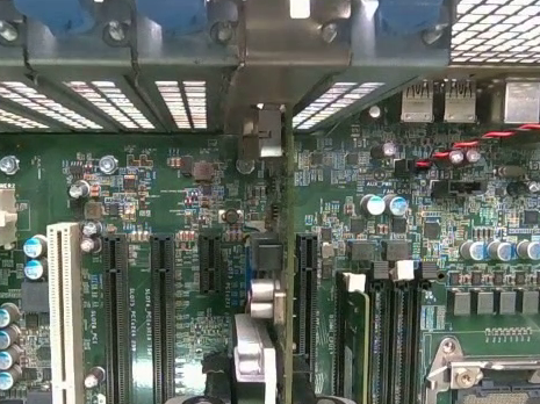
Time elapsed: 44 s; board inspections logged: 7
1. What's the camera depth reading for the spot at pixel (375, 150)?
205 mm
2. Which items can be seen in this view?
Circuit board, expansion slots, capacitors, memory slots, red and black wire, metal vents
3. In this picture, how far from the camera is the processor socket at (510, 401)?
215 mm
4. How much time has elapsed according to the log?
44 s
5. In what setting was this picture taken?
Inside an open computer case
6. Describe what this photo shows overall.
The photo looks down into an open computer with a green circuit board covered in slots, capacitors and small chips. A metal case wall with slotted vents runs along the top, and metallic gripper parts reach in near the bottom center.
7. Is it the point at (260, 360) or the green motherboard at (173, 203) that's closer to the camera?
The point at (260, 360)
